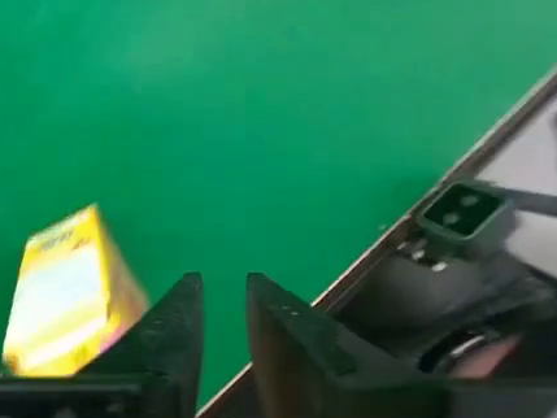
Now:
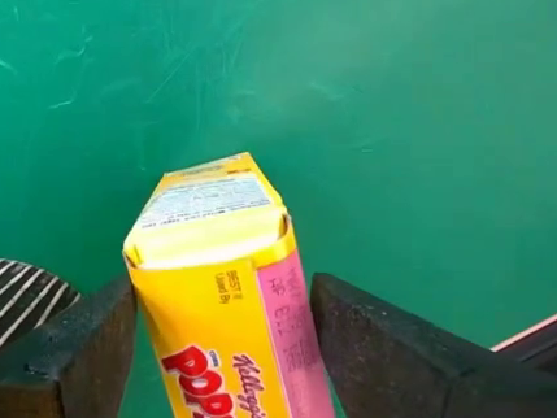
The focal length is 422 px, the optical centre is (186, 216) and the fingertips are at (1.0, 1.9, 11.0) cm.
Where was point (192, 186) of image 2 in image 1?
[48, 270]
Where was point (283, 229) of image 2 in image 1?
[108, 314]
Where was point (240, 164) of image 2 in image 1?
[86, 227]
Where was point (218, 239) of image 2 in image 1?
[70, 327]
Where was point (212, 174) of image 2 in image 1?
[63, 249]
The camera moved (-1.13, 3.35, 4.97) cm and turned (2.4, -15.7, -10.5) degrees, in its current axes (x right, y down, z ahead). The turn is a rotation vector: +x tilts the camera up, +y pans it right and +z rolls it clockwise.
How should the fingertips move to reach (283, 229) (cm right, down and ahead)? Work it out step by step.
Match in image 1: (108, 314)
Lens distortion: small
Without the rotation = (108, 314) rotated by (-2.4, 15.7, 10.5) degrees = (206, 326)
Shift in y = 326 - 229 = 97 px
Pixels from centre = 326 - 216 = 110 px
Depth = (focal length * move down - pixels from centre * move ahead) / shift = (422 * 3.35 - 110 * 4.97) / 97 = (1413.7 - 546.7) / 97 = 867 / 97 = 8.9 cm
Right of the camera = (x - centre x) * depth / focal length = (283 - 186) * 8.9 / 422 = 2.0 cm
Down from the camera = (y - centre y) * depth / focal length = (229 - 216) * 8.9 / 422 = 0.3 cm
From the fingertips = (right, down, depth) - fingertips = (2.0, 0.3, 8.9) - (1.0, 1.9, 11.0) = (1.0, -1.6, -2.1) cm
If I closed now, would that point be between the fingertips? no
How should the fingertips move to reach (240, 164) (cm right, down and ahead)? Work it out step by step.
Match in image 1: (86, 227)
Lens distortion: small
Without the rotation = (86, 227) rotated by (-2.4, 15.7, 10.5) degrees = (201, 237)
Shift in y = 237 - 164 = 73 px
Pixels from centre = 237 - 216 = 21 px
Depth = (focal length * move down - pixels from centre * move ahead) / shift = (422 * 3.35 - 21 * 4.97) / 73 = (1413.7 - 104.37) / 73 = 1309.33 / 73 = 17.9 cm
Right of the camera = (x - centre x) * depth / focal length = (240 - 186) * 17.9 / 422 = 2.3 cm
Down from the camera = (y - centre y) * depth / focal length = (164 - 216) * 17.9 / 422 = -2.2 cm
From the fingertips = (right, down, depth) - fingertips = (2.3, -2.2, 17.9) - (1.0, 1.9, 11.0) = (1.3, -4.1, 6.9) cm
If I closed now, would that point be between the fingertips? no
